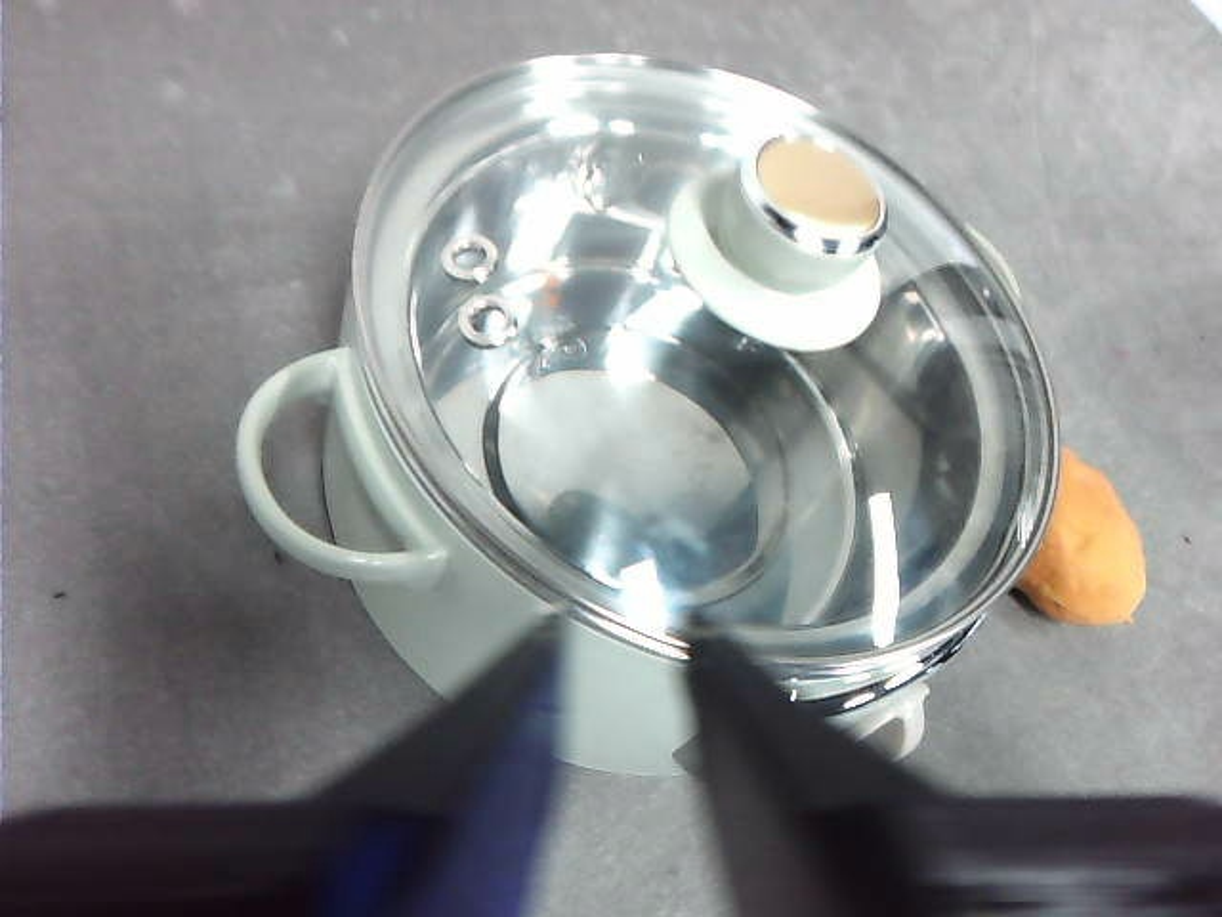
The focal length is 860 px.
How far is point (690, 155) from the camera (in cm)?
34.1
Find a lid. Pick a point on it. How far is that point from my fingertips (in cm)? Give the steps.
Where the fingertips would meet: pixel (625, 635), depth: about 13.3 cm
Lid: pixel (707, 365), depth: about 40.5 cm
Ahead = object depth - fingertip depth = 40.5 - 13.3 = 27.2 cm
Right of the fingertips: about 3.8 cm
Down from the fingertips: about -7.1 cm
Total distance = sqrt(ahead^2 + right^2 + down^2) = sqrt(27.2^2 + 3.8^2 + (-7.1)^2) = 28.4 cm
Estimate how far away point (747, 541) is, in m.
0.385
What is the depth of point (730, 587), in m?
0.368
